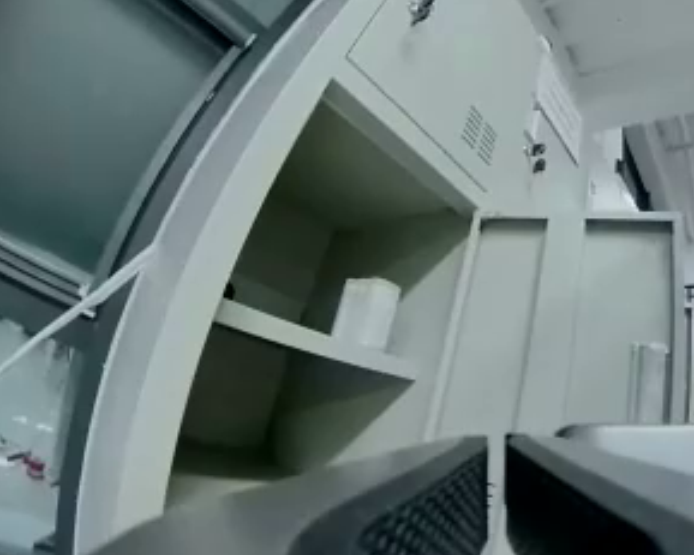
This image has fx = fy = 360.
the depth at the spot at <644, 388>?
Around 24.8 cm.

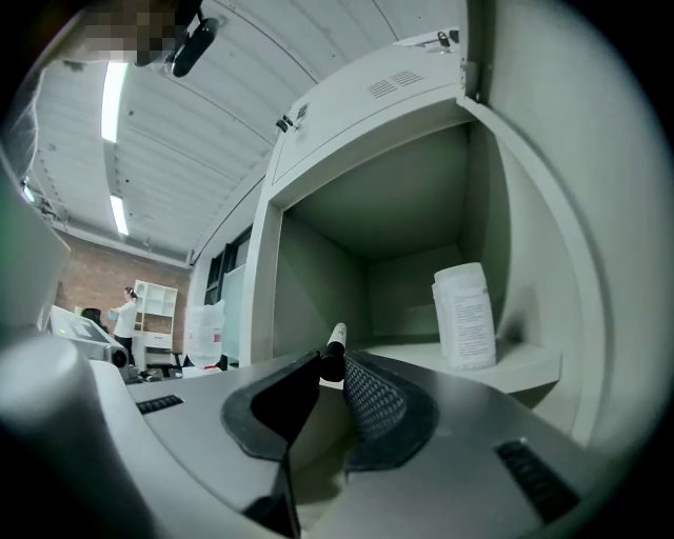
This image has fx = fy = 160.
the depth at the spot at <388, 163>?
Around 14.8 cm.

